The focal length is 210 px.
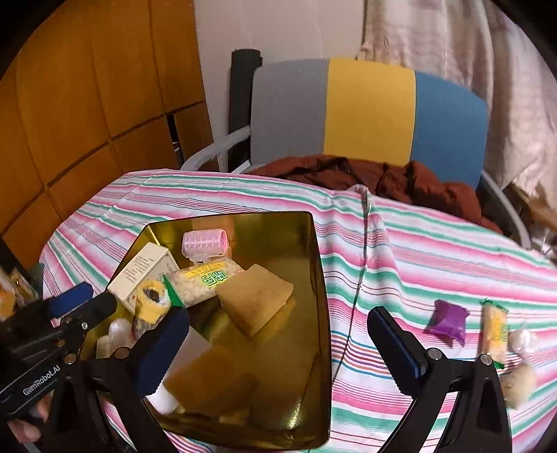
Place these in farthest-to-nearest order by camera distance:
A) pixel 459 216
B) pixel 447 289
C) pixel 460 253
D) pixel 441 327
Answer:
pixel 459 216, pixel 460 253, pixel 447 289, pixel 441 327

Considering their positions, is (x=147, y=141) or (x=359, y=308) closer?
(x=359, y=308)

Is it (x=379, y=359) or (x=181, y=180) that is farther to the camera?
(x=181, y=180)

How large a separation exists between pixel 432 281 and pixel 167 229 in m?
0.423

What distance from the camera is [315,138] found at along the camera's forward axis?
2.775 feet

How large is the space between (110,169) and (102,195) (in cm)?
25.1

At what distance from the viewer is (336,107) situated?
73.6cm

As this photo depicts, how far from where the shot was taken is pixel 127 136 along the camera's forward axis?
0.762m

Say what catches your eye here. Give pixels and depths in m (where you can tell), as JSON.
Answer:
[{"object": "gold tin", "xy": [313, 278]}, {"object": "loose snack bar", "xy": [493, 331]}, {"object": "striped tablecloth", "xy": [434, 251], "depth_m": 0.292}, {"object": "purple packet", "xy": [447, 322], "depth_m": 0.184}]

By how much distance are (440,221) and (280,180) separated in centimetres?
37.0

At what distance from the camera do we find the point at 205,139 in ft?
4.321

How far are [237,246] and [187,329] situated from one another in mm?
228

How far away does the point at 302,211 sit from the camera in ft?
0.945

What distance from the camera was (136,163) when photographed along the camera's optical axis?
87.4cm

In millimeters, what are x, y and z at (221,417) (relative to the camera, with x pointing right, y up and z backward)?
(-55, -171, -154)

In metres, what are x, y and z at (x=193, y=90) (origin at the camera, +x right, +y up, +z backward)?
(-0.543, 0.991, -1.043)

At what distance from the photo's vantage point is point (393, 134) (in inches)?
27.11

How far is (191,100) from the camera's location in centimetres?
107.1
